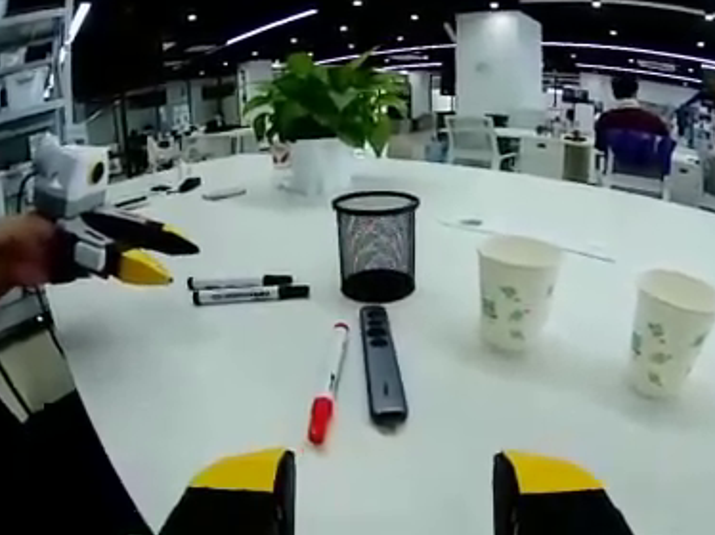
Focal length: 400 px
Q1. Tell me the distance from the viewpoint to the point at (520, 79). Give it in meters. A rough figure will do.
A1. 4.68m.

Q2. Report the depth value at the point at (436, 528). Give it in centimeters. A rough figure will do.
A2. 18cm.

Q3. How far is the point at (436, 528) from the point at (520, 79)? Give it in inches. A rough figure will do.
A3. 223in.

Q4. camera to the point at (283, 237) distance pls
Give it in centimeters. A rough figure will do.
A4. 63cm.

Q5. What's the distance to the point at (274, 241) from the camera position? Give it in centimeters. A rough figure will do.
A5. 61cm.

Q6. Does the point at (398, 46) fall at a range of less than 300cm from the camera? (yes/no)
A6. No.

